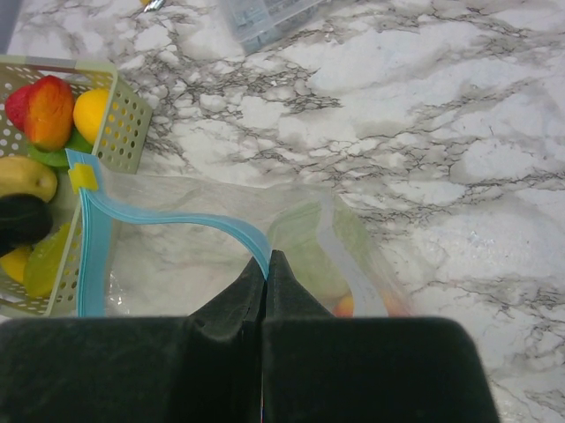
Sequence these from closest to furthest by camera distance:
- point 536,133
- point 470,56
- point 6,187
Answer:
1. point 536,133
2. point 470,56
3. point 6,187

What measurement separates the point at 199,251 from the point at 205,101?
193mm

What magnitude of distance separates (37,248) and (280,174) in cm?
29.9

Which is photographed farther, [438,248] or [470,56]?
[470,56]

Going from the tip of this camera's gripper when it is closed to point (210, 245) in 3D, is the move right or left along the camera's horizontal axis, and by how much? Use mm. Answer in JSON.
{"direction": "left", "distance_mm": 82}

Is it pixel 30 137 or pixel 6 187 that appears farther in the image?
pixel 6 187

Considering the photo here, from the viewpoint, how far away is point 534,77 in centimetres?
35.8

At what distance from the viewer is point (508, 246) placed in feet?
1.110

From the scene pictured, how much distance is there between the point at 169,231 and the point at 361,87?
0.942ft

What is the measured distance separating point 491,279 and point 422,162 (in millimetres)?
136

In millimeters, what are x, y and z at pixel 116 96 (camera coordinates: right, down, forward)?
(-190, -132, 386)

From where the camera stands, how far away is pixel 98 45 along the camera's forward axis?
1.664ft

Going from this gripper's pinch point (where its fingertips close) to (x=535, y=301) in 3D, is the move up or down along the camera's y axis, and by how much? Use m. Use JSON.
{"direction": "down", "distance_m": 0.065}

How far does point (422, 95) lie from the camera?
1.255ft

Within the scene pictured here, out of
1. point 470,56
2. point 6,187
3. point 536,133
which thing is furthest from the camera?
point 6,187

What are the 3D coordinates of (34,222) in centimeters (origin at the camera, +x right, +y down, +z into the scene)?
(-29.3, 1.1, 40.2)

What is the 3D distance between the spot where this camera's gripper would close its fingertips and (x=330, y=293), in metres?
0.206

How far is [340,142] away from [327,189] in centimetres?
5.7

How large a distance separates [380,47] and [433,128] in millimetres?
117

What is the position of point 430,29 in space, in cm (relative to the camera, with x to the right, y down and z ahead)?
(16.7, -21.1, 39.2)

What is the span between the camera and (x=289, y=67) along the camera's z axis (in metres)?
0.426

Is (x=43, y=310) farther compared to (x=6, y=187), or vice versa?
(x=6, y=187)

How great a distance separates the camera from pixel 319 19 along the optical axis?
427mm

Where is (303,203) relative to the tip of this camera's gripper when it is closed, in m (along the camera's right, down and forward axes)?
(0.027, -0.031, 0.242)

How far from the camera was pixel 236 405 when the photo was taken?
0.064 m

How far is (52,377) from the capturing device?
0.100ft

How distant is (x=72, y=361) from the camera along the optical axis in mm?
31
